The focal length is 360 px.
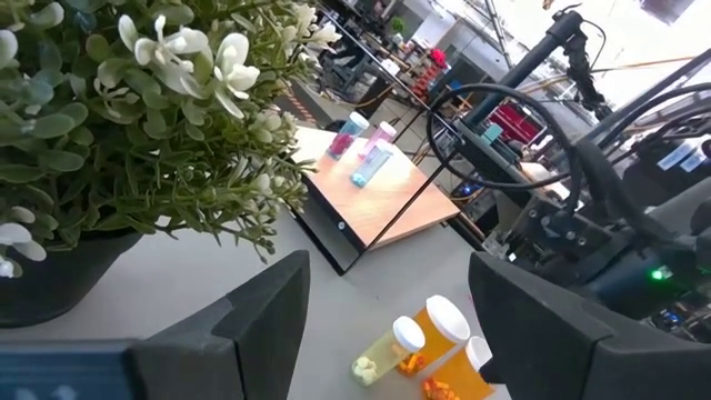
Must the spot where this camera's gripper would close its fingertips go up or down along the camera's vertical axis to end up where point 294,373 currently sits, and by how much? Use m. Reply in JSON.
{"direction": "down", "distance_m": 0.102}

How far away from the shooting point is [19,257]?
0.422 ft

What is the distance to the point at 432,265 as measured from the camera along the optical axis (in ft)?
1.651

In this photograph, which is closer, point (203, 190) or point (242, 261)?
point (203, 190)

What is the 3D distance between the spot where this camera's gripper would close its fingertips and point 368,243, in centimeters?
24.9

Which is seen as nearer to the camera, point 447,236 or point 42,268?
point 42,268

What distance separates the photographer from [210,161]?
13.3 centimetres

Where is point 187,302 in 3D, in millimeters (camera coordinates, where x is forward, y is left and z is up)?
(242, 116, -67)

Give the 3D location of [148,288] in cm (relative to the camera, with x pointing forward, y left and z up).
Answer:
(23.2, 13.7, -5.5)

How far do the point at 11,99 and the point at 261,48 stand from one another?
7.7 cm

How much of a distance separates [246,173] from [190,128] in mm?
40

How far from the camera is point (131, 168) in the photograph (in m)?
0.119

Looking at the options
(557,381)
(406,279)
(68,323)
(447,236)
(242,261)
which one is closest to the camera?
(557,381)

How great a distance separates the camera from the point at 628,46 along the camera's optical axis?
3.322 meters

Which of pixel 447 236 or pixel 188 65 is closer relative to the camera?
pixel 188 65

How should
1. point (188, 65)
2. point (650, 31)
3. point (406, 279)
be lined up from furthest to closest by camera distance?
point (650, 31) > point (406, 279) > point (188, 65)

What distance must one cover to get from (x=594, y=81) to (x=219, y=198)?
4.107 ft

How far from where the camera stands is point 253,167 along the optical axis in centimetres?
15.2

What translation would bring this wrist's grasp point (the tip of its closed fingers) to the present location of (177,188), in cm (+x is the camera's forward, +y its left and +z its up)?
(1.2, 7.2, 2.4)

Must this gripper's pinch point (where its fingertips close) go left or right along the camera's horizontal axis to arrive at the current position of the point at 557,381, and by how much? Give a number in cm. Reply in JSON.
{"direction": "right", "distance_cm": 2.7}

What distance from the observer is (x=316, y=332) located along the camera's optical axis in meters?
0.290

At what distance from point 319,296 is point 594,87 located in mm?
1146

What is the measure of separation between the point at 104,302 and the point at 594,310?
24.5 centimetres

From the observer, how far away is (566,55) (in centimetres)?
102.4

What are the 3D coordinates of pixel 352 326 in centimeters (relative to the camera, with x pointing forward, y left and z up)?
(32.0, 0.5, -10.9)

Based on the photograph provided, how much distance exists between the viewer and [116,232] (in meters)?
0.147
